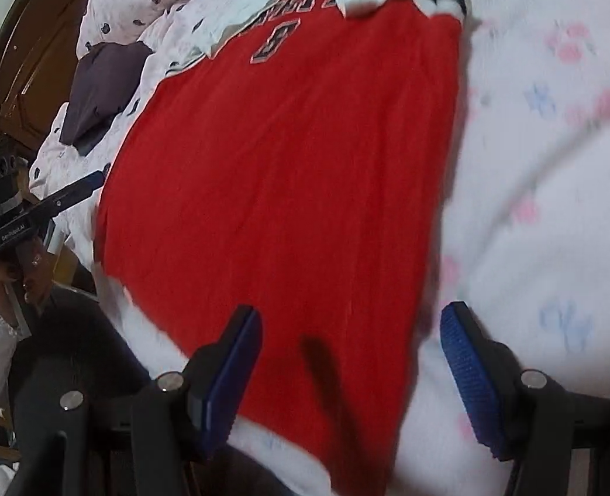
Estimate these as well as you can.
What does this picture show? A piece of clothing is spread out on patterned fabric, with the dark jaws of a gripper at the bottom and another gripper-like device at the left edge.
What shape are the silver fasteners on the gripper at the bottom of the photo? They are round.
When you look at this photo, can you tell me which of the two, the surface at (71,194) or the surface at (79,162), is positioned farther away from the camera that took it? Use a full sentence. Of the surface at (71,194) and the surface at (79,162), the more distant from the viewpoint is the surface at (79,162).
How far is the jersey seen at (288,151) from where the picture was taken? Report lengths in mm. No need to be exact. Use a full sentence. The jersey seen at (288,151) has a depth from the camera of 182 mm.
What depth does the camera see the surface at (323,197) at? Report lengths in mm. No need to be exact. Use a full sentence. The distance between the lens and the surface at (323,197) is 158 mm.
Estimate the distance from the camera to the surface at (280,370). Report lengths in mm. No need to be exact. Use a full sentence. Relative to the camera, the surface at (280,370) sits at a depth of 147 mm.
